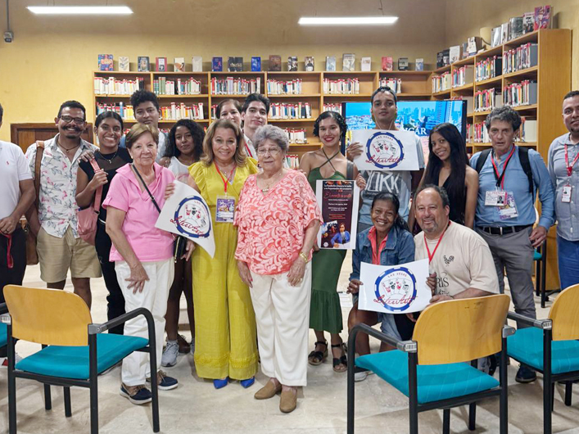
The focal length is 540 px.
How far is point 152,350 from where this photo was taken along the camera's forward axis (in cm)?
262

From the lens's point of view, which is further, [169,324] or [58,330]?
[169,324]

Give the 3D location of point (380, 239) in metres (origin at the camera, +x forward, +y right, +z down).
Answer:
(3.21, 0.54, 0.13)

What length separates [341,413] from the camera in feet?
9.51

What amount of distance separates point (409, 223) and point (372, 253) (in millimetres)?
450

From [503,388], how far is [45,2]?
981cm

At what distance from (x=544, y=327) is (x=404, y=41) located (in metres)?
8.37

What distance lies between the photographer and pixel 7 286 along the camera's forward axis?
7.36 feet

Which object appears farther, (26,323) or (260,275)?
(260,275)

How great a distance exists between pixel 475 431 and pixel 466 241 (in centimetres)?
95

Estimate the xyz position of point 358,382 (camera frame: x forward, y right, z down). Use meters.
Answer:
(3.32, 0.42, 1.02)

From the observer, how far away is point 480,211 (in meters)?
3.42

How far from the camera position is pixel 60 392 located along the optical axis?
314cm

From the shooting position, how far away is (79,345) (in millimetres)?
2222

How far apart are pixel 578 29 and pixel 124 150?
16.7 feet

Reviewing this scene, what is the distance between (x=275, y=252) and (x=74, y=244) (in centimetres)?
151

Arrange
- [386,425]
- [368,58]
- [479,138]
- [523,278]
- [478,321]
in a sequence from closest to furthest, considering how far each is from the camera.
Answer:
1. [478,321]
2. [386,425]
3. [523,278]
4. [479,138]
5. [368,58]

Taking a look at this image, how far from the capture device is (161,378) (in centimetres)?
323

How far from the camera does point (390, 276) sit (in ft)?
9.09

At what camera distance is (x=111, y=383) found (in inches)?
128

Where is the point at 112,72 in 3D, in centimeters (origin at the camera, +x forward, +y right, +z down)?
(917, -302, -247)

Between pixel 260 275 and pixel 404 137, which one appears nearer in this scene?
pixel 260 275

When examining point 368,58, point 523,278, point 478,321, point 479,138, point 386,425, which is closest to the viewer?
point 478,321
